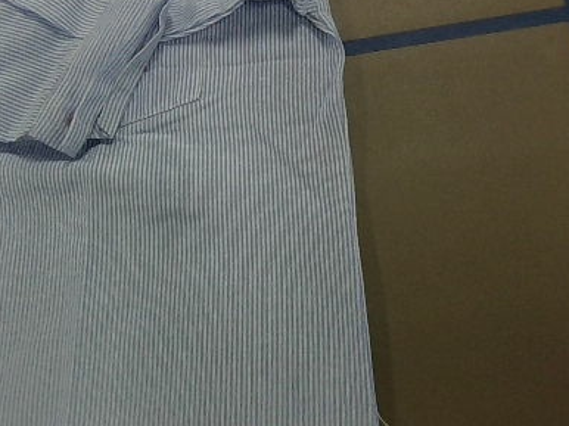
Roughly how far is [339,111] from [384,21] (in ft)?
0.21

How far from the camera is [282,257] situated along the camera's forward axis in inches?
14.32

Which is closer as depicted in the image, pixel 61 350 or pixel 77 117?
pixel 61 350

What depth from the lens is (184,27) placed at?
41.0 cm

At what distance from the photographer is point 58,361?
1.163 feet

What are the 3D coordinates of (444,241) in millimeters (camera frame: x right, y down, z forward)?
(82, 14, 360)

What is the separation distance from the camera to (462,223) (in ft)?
1.19

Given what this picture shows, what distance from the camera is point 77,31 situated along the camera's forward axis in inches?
16.29

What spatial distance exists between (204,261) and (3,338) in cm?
11.6

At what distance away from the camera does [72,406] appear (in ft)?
1.13

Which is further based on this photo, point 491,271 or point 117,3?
point 117,3

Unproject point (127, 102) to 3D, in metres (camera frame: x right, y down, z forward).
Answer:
(-0.094, -0.066, 0.400)

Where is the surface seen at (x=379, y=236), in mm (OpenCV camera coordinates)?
(50, 12, 364)

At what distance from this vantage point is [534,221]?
359mm

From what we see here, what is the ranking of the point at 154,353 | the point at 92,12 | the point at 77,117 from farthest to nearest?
the point at 92,12 > the point at 77,117 > the point at 154,353

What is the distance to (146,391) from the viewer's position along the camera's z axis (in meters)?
0.35

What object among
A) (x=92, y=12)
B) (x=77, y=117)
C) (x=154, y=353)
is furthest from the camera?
(x=92, y=12)

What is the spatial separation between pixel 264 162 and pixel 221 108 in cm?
4.3

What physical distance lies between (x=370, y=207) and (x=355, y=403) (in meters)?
0.10

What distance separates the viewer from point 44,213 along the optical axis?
37.9 centimetres

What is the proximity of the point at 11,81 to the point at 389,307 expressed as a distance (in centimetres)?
25.6

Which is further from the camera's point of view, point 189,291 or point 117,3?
point 117,3

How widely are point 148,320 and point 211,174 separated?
87 mm
